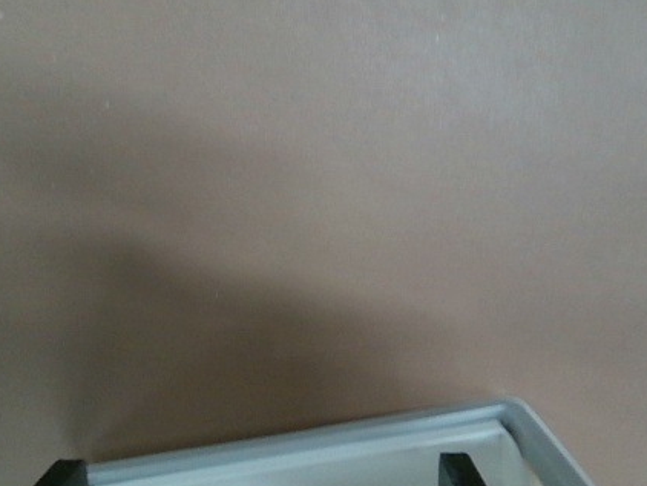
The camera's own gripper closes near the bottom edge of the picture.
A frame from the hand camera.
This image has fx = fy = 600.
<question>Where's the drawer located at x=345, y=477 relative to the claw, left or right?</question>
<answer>Should be right.</answer>
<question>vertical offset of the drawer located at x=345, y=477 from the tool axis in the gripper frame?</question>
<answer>It's 8.8cm down.</answer>
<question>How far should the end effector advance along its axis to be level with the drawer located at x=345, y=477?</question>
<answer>17.4cm more.</answer>
